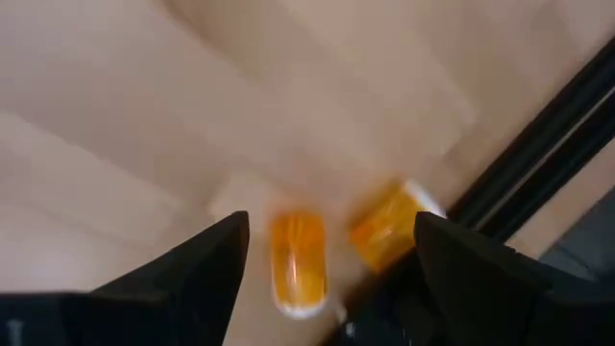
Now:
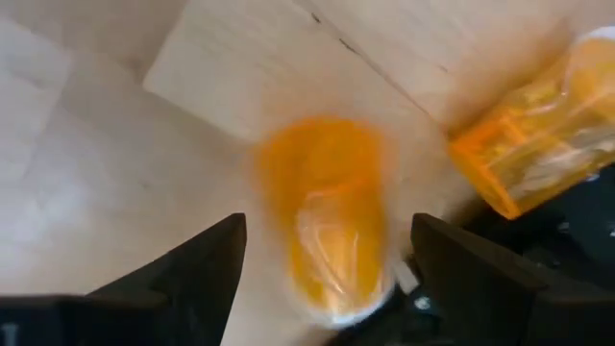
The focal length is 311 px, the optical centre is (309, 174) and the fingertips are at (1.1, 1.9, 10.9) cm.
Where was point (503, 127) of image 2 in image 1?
[369, 226]
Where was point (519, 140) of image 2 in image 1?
[377, 232]
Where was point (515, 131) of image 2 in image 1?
[377, 227]
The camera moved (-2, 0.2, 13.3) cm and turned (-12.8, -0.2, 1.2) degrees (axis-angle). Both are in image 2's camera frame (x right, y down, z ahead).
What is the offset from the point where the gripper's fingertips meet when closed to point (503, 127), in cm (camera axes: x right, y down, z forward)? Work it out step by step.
Same point in image 1: (369, 226)
Lens distortion: small
Corrected for the turn = (369, 226) rotated by (12.8, 0.2, -1.2) degrees = (370, 155)
Disparity in x = 370 - 503 = -133 px
Pixels from centre = 370 - 309 = 61 px
Depth = (focal length * move right - pixels from centre * move ahead) / disparity = (311 * (-2) - 61 * 13.3) / (-133) = (-622 - 811.3) / (-133) = -1433.3 / (-133) = 10.8 cm
Right of the camera = (x - centre x) * depth / focal length = (503 - 309) * 10.8 / 311 = 6.7 cm
Down from the camera = (y - centre y) * depth / focal length = (127 - 174) * 10.8 / 311 = -1.6 cm
From the fingertips = (right, down, depth) - fingertips = (6.7, -1.6, 10.8) - (1.1, 1.9, 10.9) = (5.6, -3.5, -0.1) cm
Between the fingers? no
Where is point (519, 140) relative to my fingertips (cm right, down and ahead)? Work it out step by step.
Same point in image 1: (377, 232)
Lens distortion: small
Corrected for the turn = (377, 232) rotated by (12.8, 0.2, -1.2) degrees = (378, 160)
Disparity in x = 378 - 519 = -141 px
Pixels from centre = 378 - 309 = 69 px
Depth = (focal length * move right - pixels from centre * move ahead) / disparity = (311 * (-2) - 69 * 13.3) / (-141) = (-622 - 917.7) / (-141) = -1539.7 / (-141) = 10.9 cm
Right of the camera = (x - centre x) * depth / focal length = (519 - 309) * 10.9 / 311 = 7.4 cm
Down from the camera = (y - centre y) * depth / focal length = (140 - 174) * 10.9 / 311 = -1.2 cm
From the fingertips = (right, down, depth) - fingertips = (7.4, -1.2, 10.9) - (1.1, 1.9, 10.9) = (6.3, -3.1, 0.0) cm
Between the fingers? no
